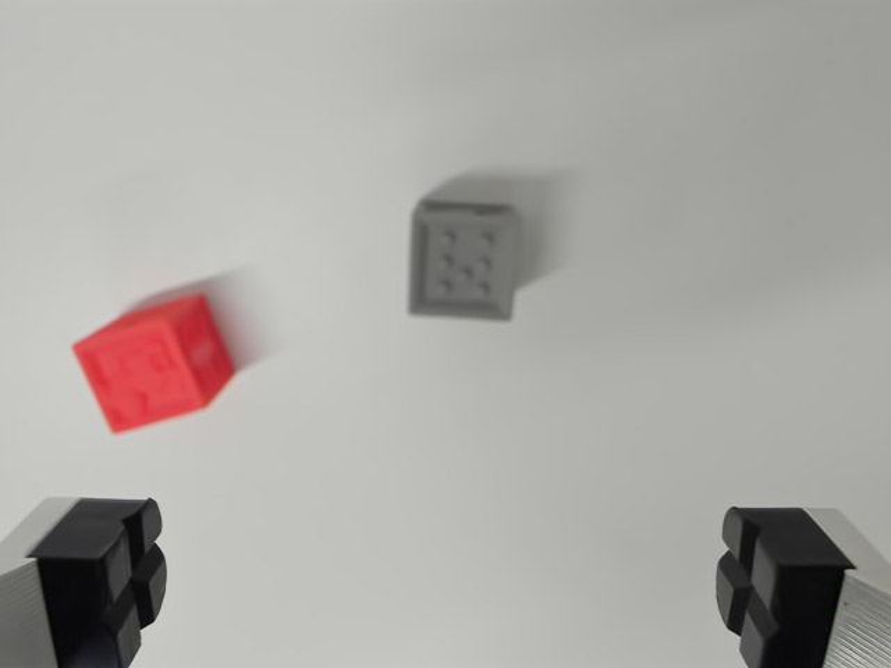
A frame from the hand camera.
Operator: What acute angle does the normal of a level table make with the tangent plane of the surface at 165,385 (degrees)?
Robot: 86 deg.
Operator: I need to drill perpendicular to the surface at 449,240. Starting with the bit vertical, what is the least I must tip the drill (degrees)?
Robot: 5 deg.
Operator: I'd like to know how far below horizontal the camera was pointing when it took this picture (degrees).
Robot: 73 deg.
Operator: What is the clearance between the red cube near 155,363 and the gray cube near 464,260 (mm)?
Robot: 120 mm.
